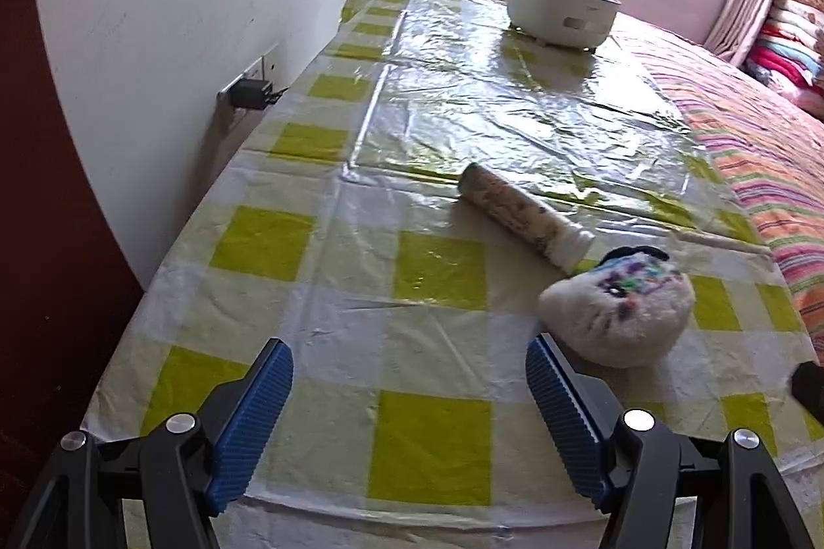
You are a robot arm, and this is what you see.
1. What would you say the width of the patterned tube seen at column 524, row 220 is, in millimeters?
around 30 millimeters
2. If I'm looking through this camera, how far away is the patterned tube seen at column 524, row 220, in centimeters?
around 26.1 centimeters
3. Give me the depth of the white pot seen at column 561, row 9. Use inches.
around 22.5 inches
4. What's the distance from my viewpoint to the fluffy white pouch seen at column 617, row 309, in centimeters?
around 18.4 centimeters
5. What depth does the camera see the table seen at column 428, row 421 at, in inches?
around 7.1 inches
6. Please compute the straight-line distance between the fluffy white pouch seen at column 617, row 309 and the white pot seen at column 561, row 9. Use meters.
around 0.590 meters
